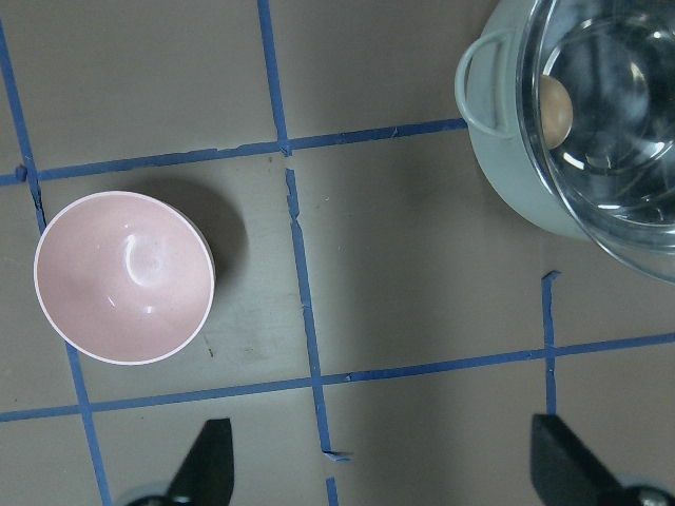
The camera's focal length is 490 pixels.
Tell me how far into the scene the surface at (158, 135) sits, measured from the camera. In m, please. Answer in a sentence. It's roughly 0.454 m from the lens.
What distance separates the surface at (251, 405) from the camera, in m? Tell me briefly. 0.504 m from the camera.
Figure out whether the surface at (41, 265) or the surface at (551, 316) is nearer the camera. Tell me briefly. Going with the surface at (41, 265).
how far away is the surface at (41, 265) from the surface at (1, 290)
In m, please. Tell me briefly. Best guess: 0.129 m.
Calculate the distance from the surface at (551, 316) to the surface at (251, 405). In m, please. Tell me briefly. roughly 0.317 m
